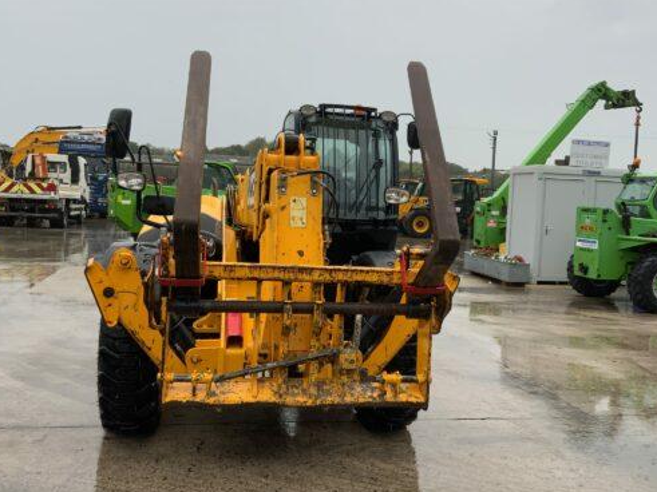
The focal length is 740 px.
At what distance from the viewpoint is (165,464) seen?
4.03 metres

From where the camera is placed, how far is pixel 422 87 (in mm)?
3823

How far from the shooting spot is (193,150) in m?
3.41

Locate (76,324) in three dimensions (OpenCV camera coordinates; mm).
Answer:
(-2583, 803, 7690)

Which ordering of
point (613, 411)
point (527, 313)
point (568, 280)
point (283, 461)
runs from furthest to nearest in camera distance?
point (568, 280)
point (527, 313)
point (613, 411)
point (283, 461)

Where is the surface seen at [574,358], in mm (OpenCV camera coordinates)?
(2321, 1065, 6915)

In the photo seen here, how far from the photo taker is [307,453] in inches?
168

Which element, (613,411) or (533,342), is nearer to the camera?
(613,411)

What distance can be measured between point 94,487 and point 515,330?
5558 millimetres

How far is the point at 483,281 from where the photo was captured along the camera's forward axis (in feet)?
42.0

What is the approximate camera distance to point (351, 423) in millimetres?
4829

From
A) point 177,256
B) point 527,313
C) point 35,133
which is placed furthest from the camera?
point 35,133

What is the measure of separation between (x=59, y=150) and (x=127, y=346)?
21437 millimetres

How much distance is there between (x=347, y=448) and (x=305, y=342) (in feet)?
2.53

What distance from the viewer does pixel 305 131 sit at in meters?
6.87

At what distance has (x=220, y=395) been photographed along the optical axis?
371cm

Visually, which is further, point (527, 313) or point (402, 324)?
point (527, 313)

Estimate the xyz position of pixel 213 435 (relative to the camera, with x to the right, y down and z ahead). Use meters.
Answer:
(-0.69, 1.14, 4.49)

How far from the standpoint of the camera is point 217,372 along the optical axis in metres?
4.04

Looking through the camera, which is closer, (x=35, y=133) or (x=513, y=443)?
(x=513, y=443)

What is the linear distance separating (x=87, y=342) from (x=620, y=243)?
24.2 feet

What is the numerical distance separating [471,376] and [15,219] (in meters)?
18.8

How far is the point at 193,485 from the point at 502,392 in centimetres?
277
